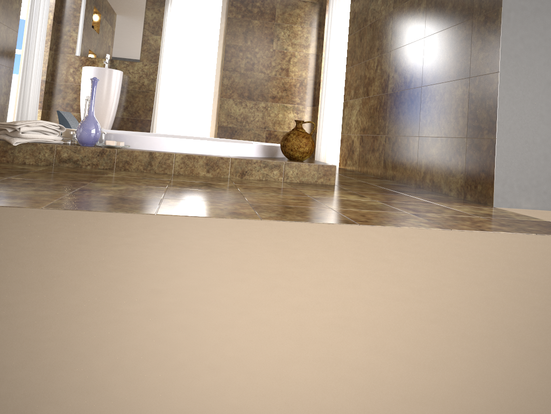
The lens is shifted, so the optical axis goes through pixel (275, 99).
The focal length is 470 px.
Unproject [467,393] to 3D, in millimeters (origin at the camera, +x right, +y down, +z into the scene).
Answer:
(217, 332, 526)

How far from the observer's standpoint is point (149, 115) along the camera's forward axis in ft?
19.2

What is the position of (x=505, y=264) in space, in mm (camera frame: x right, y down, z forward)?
(576, 412, 1164)

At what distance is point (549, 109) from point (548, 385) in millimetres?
2303

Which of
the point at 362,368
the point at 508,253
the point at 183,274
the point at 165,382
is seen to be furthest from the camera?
the point at 508,253

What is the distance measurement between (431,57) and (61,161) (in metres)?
2.46

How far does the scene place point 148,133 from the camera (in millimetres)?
4480

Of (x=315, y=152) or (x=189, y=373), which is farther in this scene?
(x=315, y=152)

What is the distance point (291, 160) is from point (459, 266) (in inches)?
76.8

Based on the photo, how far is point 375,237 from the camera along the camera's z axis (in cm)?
137

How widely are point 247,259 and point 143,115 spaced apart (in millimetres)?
5090

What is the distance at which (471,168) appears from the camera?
2649 mm

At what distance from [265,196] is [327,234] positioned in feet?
2.49

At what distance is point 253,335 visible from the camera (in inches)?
24.8

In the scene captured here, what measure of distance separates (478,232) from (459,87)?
4.61 ft

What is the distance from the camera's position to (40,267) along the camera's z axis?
842 mm

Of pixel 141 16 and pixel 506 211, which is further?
pixel 141 16

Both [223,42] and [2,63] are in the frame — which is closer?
[2,63]

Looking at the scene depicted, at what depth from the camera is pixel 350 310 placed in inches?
29.7

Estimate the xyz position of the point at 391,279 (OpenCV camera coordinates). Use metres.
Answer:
(0.24, 0.37, 0.95)

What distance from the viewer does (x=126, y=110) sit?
582 centimetres

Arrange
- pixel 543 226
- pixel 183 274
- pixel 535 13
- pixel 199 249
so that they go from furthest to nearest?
pixel 535 13 > pixel 543 226 > pixel 199 249 > pixel 183 274

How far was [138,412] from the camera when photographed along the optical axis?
0.44 meters
